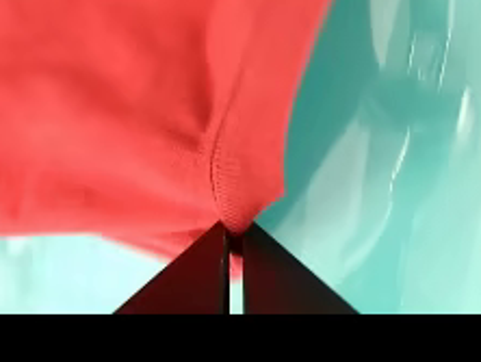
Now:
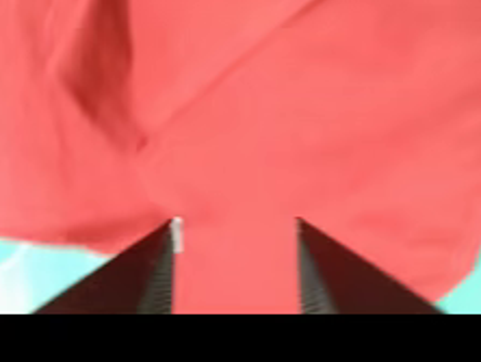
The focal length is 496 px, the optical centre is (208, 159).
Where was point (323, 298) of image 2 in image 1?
on the gripper
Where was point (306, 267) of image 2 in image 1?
on the gripper
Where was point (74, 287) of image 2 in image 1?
on the gripper
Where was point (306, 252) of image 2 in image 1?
on the gripper
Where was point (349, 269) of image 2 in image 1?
on the gripper
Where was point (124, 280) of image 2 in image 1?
on the gripper
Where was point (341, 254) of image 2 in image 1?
on the gripper
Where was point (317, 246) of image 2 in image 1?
on the gripper
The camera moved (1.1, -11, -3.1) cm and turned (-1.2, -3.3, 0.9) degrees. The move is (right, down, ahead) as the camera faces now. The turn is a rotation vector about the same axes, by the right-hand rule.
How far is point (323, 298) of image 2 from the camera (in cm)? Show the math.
Same point in image 1: it moves with the camera, so can't triangulate
Depth ≈ 12.8 cm
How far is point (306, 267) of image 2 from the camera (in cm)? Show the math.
Same point in image 1: it moves with the camera, so can't triangulate
Depth ≈ 14.5 cm
